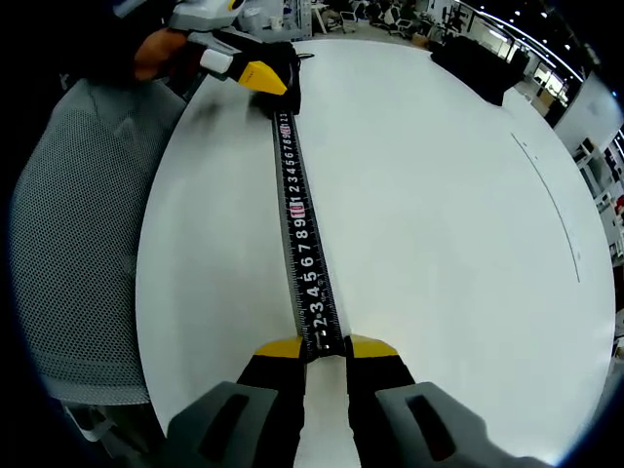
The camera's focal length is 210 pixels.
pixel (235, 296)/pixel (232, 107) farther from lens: pixel (232, 107)
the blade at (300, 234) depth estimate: 0.138 m
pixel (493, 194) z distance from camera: 0.171 m
